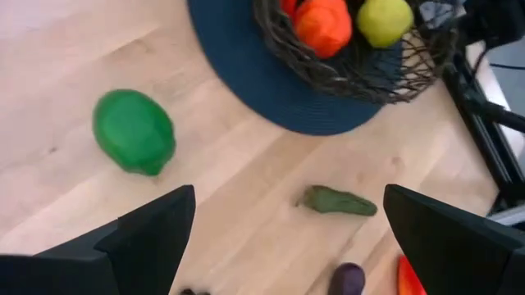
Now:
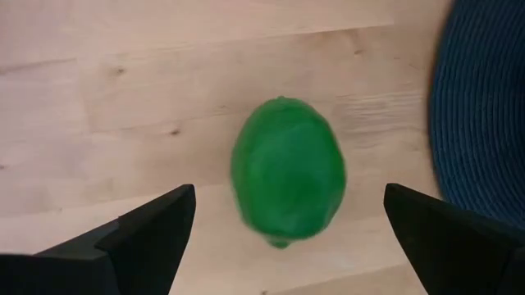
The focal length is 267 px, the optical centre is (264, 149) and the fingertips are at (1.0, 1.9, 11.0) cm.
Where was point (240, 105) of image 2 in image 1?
[89, 113]
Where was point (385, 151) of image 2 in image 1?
[200, 98]
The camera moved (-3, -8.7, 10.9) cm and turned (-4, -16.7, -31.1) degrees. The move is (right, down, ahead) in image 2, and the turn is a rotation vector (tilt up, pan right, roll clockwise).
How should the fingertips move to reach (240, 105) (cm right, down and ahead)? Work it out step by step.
In image 1: (89, 113)
Lens distortion: small
With the camera's turn undone = (89, 113) rotated by (4, 16.7, 31.1) degrees = (221, 42)
Disparity in y = 42 - 105 = -63 px
Pixels from centre = 42 - 149 = -107 px
Depth = (focal length × move down - pixels from centre × move ahead) / disparity = (267 × (-8.7) - (-107) × 10.9) / (-63) = (-2322.9 - (-1166.3)) / (-63) = -1156.6 / (-63) = 18.4 cm
Right of the camera = (x - centre x) × depth / focal length = (240 - 264) × 18.4 / 267 = -1.7 cm
Down from the camera = (y - centre y) × depth / focal length = (105 - 149) × 18.4 / 267 = -3.0 cm
Offset = (right, down, depth) - fingertips = (-1.7, -3.0, 18.4) - (1.0, 1.9, 11.0) = (-2.7, -4.9, 7.4) cm
Between the fingers? no
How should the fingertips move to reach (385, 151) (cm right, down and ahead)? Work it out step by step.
In image 1: (200, 98)
Lens distortion: small
With the camera's turn undone = (200, 98) rotated by (4, 16.7, 31.1) degrees = (316, 74)
Disparity in y = 74 - 151 = -77 px
Pixels from centre = 74 - 149 = -75 px
Depth = (focal length × move down - pixels from centre × move ahead) / disparity = (267 × (-8.7) - (-75) × 10.9) / (-77) = (-2322.9 - (-817.5)) / (-77) = -1505.4 / (-77) = 19.6 cm
Right of the camera = (x - centre x) × depth / focal length = (385 - 264) × 19.6 / 267 = 8.9 cm
Down from the camera = (y - centre y) × depth / focal length = (151 - 149) × 19.6 / 267 = 0.1 cm
Offset = (right, down, depth) - fingertips = (8.9, 0.1, 19.6) - (1.0, 1.9, 11.0) = (7.9, -1.8, 8.6) cm
Between the fingers? no
